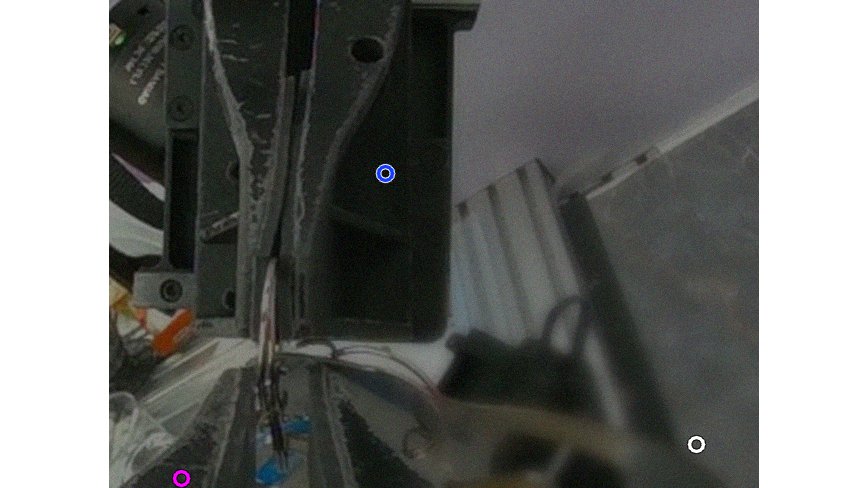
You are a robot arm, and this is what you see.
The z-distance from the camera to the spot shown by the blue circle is 21.8 centimetres.
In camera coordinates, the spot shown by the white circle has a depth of 56.4 centimetres.
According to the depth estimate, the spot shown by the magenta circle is 9.3 centimetres from the camera.
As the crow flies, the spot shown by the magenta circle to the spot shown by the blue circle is 13.2 centimetres.
